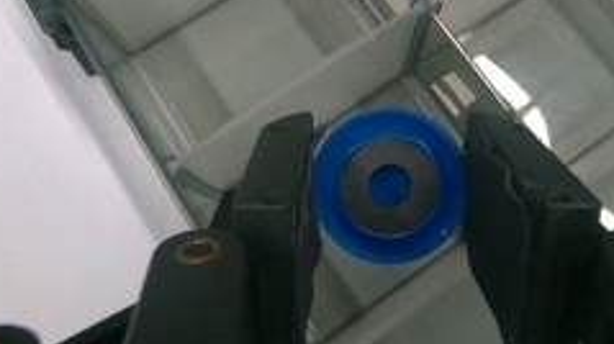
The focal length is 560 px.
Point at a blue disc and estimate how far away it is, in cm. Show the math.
Position in the image: (381, 127)
Edge pixels: (389, 109), (389, 263)
Apparent size = 263 − 109 = 154 px
True size ≈ 2.5 cm
Distance from the camera = focal length × true size ÷ apparent size = 560 × 2.5 ÷ 154 = 9.1 cm
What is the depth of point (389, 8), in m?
0.16
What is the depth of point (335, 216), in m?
0.09
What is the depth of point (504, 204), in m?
0.08
